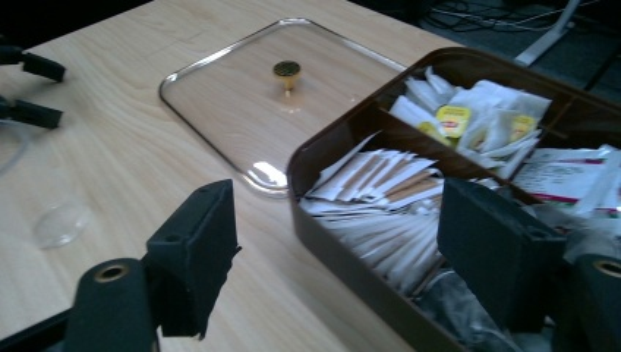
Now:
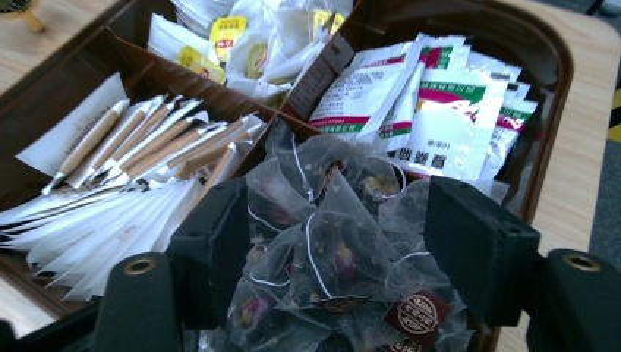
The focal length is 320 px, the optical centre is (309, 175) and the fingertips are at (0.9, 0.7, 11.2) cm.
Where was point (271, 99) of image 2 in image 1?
[491, 170]
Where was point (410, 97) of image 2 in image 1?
[614, 191]
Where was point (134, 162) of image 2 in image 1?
[392, 192]
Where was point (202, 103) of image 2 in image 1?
[437, 162]
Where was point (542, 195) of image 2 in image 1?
out of view
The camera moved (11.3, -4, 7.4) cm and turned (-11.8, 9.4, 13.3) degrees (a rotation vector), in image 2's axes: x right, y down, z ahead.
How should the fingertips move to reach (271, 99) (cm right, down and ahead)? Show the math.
In image 1: (491, 170)
Lens distortion: small
With the camera's turn undone = (491, 170) rotated by (11.8, -9.4, -13.3) degrees = (419, 71)
Disparity in x = 419 - 271 = 148 px
Pixels from centre = 419 - 309 = 110 px
Depth = (focal length · move right - pixels from centre · move ahead) / disparity = (320 · 11.3 - 110 · 7.4) / 148 = (3616 - 814) / 148 = 2802 / 148 = 18.9 cm
Right of the camera = (x - centre x) · depth / focal length = (271 - 309) · 18.9 / 320 = -2.2 cm
Down from the camera = (y - centre y) · depth / focal length = (99 - 175) · 18.9 / 320 = -4.5 cm
Offset = (right, down, depth) - fingertips = (-2.2, -4.5, 18.9) - (0.9, 0.7, 11.2) = (-3.1, -5.2, 7.7) cm
Between the fingers? no
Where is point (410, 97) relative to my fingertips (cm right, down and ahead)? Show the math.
In image 1: (614, 191)
Lens distortion: small
With the camera's turn undone = (614, 191) rotated by (11.8, -9.4, -13.3) degrees = (523, 69)
Disparity in x = 523 - 410 = 113 px
Pixels from centre = 523 - 309 = 214 px
Depth = (focal length · move right - pixels from centre · move ahead) / disparity = (320 · 11.3 - 214 · 7.4) / 113 = (3616 - 1583.6) / 113 = 2032.4 / 113 = 18.0 cm
Right of the camera = (x - centre x) · depth / focal length = (410 - 309) · 18.0 / 320 = 5.7 cm
Down from the camera = (y - centre y) · depth / focal length = (97 - 175) · 18.0 / 320 = -4.4 cm
Offset = (right, down, depth) - fingertips = (5.7, -4.4, 18.0) - (0.9, 0.7, 11.2) = (4.8, -5.1, 6.8) cm
Between the fingers? no
